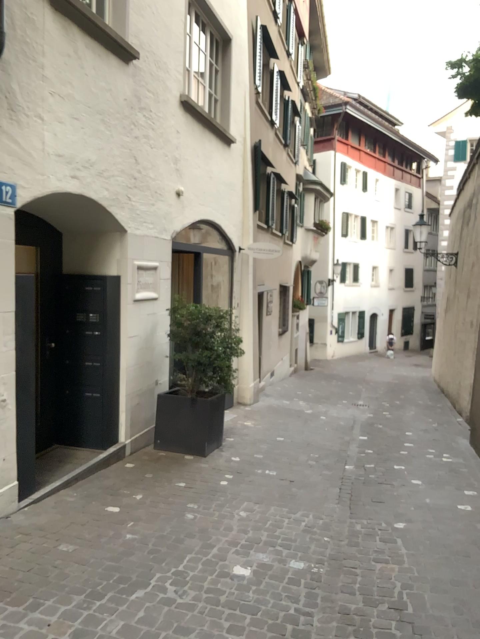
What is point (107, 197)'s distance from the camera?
4887 mm

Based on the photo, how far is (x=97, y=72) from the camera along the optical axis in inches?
182

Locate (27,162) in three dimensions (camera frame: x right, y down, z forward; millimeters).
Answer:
(-1511, -1102, 3783)

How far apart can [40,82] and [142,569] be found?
3371mm

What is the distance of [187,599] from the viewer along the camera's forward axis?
111 inches

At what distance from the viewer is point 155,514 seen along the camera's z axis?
3.91m

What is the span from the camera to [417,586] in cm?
308

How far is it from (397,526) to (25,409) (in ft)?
9.42

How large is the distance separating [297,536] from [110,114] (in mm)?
3893

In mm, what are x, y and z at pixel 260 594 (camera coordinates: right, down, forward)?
(105, 1525, 2943)

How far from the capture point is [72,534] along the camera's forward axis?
137 inches

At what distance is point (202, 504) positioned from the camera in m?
4.18

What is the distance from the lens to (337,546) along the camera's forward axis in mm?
3570

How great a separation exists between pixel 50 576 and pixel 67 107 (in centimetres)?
336

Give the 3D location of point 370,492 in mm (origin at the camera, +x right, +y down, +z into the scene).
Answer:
(1122, 1517, 4648)

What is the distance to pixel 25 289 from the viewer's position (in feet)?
12.8
